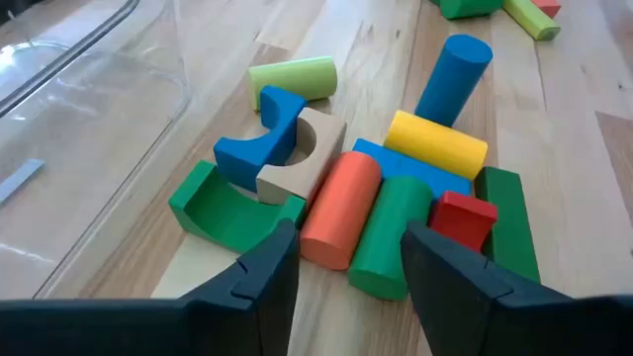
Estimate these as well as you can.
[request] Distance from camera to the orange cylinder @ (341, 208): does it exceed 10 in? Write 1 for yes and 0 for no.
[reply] 0
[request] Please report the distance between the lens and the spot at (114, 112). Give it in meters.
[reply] Maybe 0.205 m.
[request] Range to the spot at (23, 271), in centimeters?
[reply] Approximately 14.9 cm.
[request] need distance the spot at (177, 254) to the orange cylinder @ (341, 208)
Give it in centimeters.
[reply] Estimated: 8.7 cm.
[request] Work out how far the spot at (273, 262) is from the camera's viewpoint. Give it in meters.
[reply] Estimated at 0.073 m.
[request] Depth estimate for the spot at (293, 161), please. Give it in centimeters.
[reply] Close to 20.0 cm.
